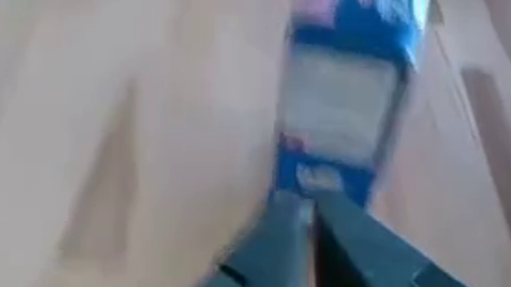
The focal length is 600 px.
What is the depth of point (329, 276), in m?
0.087
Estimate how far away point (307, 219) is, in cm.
9.1
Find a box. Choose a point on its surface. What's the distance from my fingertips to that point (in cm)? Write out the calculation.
Where the fingertips would meet: pixel (312, 213), depth ≈ 10.9 cm
Box: pixel (361, 11), depth ≈ 19.9 cm
Forward = object depth - fingertip depth = 19.9 - 10.9 = 9.0 cm
Right of the fingertips ≈ 2.5 cm
Down from the fingertips ≈ -5.2 cm
Distance = sqrt(forward^2 + right^2 + down^2) = sqrt(9.0^2 + 2.5^2 + (-5.2)^2) = 10.7 cm
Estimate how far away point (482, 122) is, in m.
0.334
